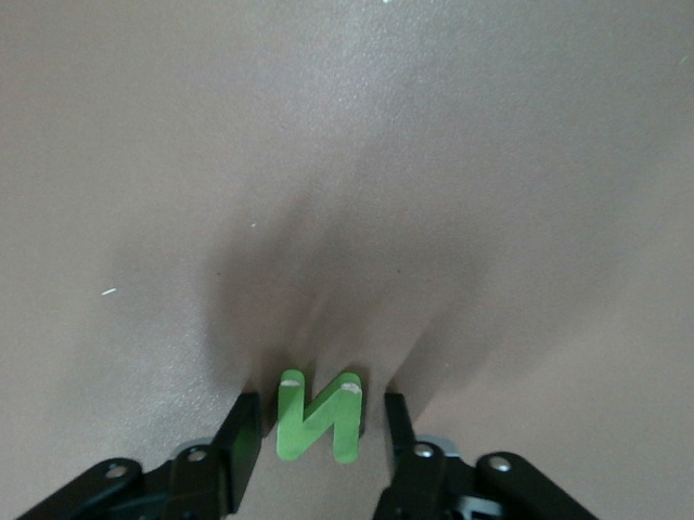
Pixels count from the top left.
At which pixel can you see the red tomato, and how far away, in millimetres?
I can't find the red tomato in this picture.
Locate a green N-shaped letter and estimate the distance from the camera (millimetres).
(316, 416), 150 millimeters
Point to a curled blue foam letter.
I can't spot any curled blue foam letter.
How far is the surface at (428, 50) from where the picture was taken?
Around 132 millimeters.
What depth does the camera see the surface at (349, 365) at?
It's 153 millimeters away.
